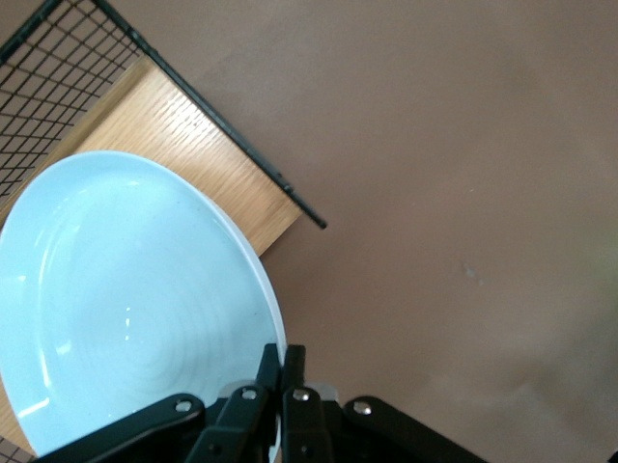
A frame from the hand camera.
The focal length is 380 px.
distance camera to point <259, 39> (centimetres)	40
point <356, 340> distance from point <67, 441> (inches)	14
